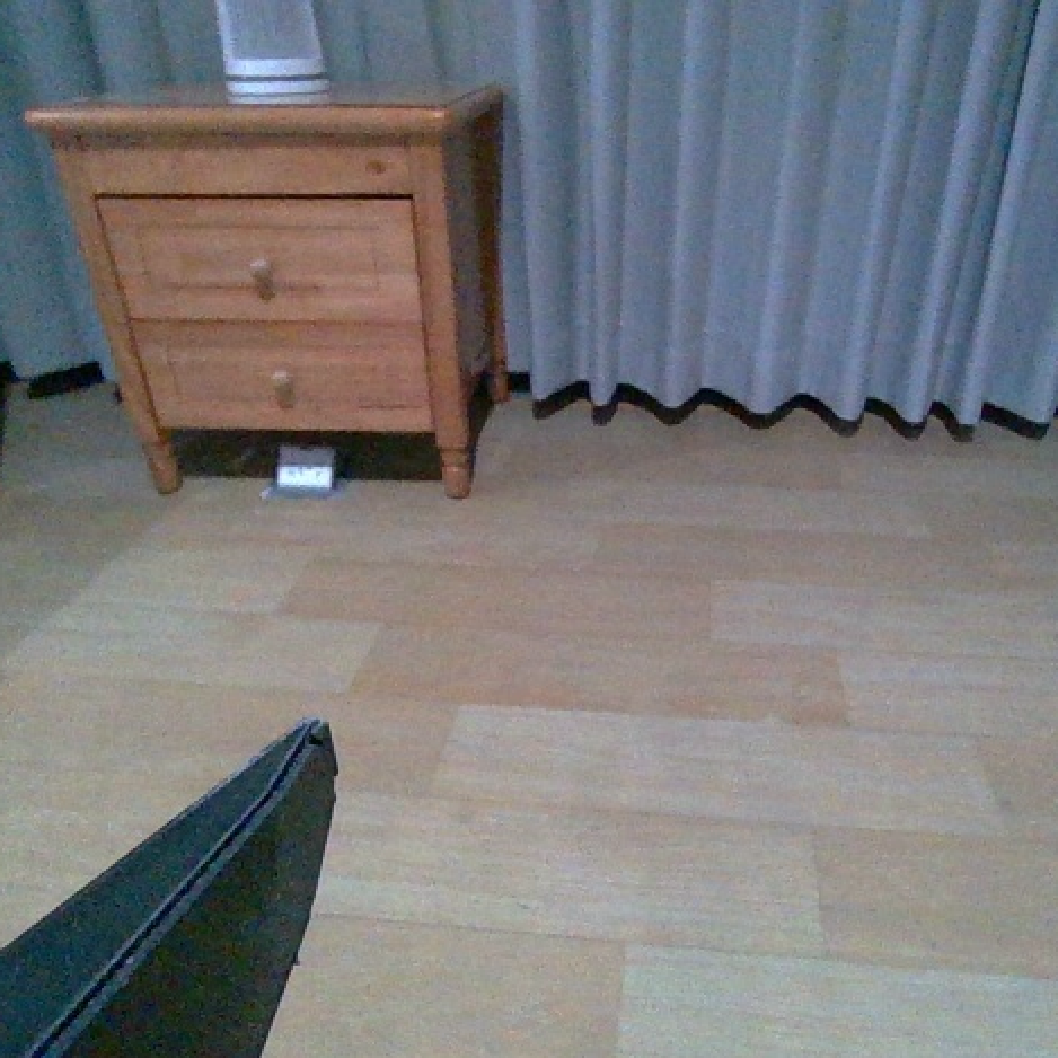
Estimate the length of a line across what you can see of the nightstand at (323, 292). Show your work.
Real size ≈ 55.2 cm
Endpoints: (95, 292), (499, 292)
Apparent size = 499 - 95 = 404 px
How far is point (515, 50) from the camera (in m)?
1.203
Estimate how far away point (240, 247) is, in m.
1.080
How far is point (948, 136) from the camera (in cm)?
121.6
